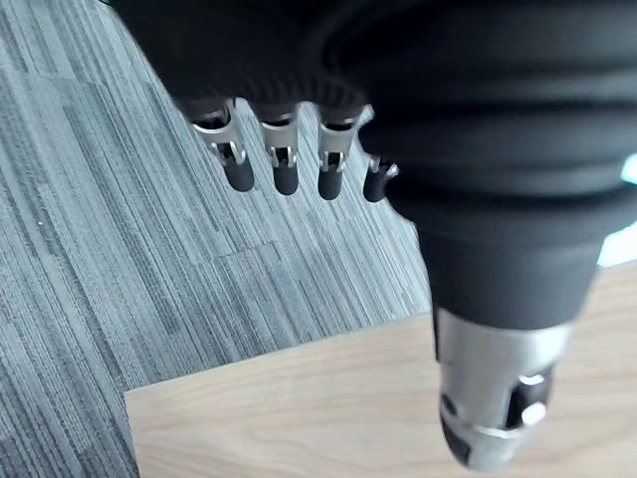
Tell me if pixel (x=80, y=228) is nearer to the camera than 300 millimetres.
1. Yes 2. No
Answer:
2
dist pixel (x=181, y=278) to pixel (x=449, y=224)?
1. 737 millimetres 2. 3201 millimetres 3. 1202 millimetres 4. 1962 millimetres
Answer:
1
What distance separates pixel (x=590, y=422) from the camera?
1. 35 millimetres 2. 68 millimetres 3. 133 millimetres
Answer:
3
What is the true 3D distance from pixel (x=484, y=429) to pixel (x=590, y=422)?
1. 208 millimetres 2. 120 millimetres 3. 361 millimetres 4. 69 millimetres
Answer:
2
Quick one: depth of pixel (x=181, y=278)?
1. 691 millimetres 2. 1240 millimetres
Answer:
1
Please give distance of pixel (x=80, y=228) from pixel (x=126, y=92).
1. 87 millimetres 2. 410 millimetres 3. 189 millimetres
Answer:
2
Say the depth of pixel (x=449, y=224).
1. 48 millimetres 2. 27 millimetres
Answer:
1
